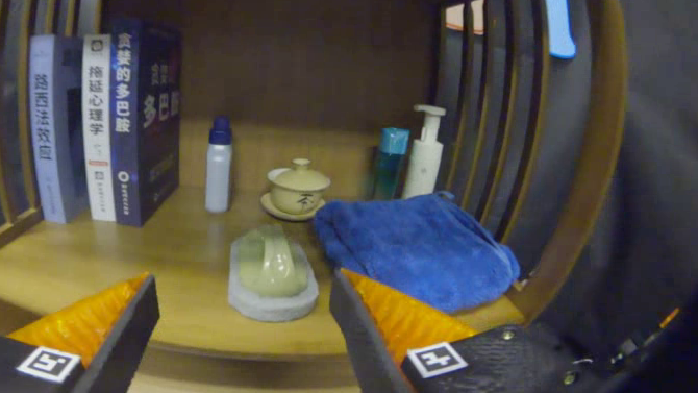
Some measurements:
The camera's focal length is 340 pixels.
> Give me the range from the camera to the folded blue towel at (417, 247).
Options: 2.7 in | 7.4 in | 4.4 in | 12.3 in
12.3 in
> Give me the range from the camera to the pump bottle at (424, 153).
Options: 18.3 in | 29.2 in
18.3 in
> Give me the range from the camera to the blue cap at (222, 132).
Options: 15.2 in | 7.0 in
15.2 in
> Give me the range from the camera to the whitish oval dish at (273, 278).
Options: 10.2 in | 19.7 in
10.2 in
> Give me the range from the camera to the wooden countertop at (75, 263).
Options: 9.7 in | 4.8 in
9.7 in
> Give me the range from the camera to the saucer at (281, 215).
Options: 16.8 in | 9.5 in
16.8 in
